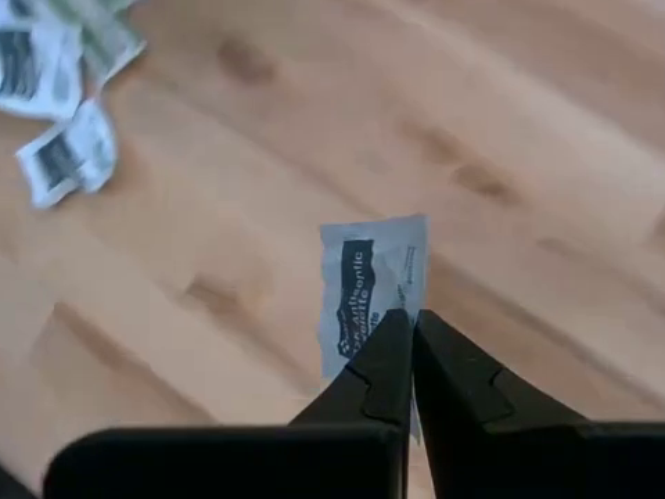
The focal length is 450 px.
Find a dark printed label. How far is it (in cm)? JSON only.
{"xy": [11, 40], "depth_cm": 22.8}
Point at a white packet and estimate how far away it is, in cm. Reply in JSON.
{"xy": [69, 158], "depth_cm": 22.7}
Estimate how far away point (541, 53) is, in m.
0.20
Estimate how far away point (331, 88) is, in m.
0.21
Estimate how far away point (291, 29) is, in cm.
21.5
